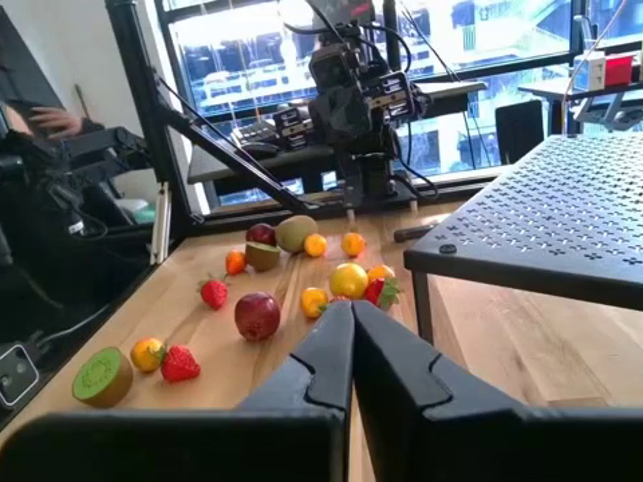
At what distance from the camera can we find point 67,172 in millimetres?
833

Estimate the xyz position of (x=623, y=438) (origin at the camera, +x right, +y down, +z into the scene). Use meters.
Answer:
(0.025, 0.016, 0.036)

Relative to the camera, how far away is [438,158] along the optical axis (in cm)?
351.1

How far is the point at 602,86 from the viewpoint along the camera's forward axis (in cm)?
222.9

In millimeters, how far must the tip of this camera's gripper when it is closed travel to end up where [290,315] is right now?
378

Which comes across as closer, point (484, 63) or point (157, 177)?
point (157, 177)

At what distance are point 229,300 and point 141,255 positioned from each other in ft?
1.38

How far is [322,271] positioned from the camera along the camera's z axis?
1.880ft

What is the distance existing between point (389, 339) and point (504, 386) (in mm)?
291

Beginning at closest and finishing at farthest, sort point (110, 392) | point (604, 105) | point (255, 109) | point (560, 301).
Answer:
point (110, 392)
point (560, 301)
point (604, 105)
point (255, 109)

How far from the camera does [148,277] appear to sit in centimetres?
64.9

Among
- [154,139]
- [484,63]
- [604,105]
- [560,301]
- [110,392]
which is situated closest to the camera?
[110,392]

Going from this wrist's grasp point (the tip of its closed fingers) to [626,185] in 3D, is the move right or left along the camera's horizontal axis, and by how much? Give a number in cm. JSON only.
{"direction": "right", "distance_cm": 19.4}

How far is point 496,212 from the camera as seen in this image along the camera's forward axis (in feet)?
0.94

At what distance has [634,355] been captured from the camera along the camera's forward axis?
333 mm

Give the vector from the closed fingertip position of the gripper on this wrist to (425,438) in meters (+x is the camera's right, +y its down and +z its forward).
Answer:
(0.004, 0.007, -0.053)

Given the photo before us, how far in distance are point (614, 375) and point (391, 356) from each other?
32.7 cm

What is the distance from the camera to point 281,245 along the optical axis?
63.3 centimetres

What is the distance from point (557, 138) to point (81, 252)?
0.83 metres

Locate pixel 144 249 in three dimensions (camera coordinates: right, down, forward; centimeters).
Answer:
(-35.2, 1.7, 85.7)

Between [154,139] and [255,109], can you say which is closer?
[154,139]

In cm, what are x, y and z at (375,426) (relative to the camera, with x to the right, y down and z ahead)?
(1.0, 3.5, 8.1)

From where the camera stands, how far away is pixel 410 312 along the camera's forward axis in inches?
17.54

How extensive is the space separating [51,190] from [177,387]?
1.905 ft

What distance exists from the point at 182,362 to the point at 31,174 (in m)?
0.62

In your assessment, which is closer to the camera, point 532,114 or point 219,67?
point 532,114

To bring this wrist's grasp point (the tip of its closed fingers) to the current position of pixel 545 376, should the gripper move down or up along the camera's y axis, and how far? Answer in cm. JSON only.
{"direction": "down", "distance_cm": 8.4}
